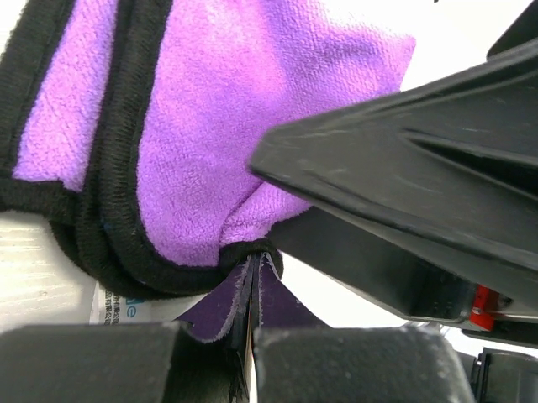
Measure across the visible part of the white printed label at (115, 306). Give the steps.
Actual size: about 2.1 cm
Edge pixels: (93, 303), (151, 313)
Size in the image = sqrt((151 - 93)^2 + (313 - 303)^2) = 59 px
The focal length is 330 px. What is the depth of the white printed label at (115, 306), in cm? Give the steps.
Distance = focal length * actual size / size in the image = 330 * 2.1 / 59 = 11.7 cm
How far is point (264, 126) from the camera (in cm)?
12.6
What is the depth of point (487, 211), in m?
0.069
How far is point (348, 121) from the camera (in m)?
0.080
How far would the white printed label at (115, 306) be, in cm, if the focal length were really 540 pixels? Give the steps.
Distance = focal length * actual size / size in the image = 540 * 2.1 / 59 = 19.2 cm
